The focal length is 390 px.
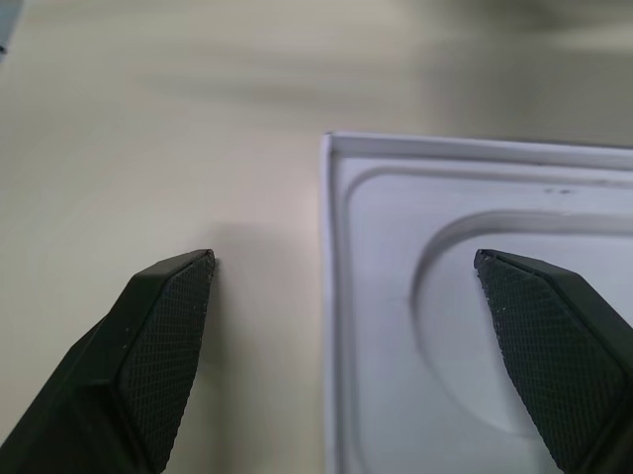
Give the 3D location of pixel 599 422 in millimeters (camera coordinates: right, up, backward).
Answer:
(45, -29, -60)

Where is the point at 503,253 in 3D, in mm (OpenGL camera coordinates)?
(46, -4, -93)

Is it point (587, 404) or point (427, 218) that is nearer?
point (587, 404)

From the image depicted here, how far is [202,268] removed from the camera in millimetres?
90

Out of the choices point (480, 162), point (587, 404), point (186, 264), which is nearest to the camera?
point (587, 404)

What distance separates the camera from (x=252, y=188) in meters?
0.112

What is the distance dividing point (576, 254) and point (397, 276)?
5.5 cm

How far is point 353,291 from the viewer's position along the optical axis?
96 millimetres

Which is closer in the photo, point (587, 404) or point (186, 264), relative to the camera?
point (587, 404)

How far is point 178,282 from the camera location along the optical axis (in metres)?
0.076

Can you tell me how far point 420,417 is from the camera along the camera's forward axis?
8.7cm

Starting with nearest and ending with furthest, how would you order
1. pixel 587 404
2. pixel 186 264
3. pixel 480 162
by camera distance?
pixel 587 404, pixel 186 264, pixel 480 162

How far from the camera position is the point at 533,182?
0.112 meters

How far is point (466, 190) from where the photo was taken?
0.364 ft

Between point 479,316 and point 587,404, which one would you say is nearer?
point 587,404

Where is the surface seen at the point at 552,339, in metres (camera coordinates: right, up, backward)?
(0.045, -0.019, -0.072)

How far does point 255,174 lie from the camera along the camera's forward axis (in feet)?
0.371

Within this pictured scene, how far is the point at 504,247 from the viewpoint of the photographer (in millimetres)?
109

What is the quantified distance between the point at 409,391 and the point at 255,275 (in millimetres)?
47

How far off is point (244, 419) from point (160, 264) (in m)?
0.040

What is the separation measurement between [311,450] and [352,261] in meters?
0.045

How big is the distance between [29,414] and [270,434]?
0.161ft

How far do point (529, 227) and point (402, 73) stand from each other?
0.216 ft
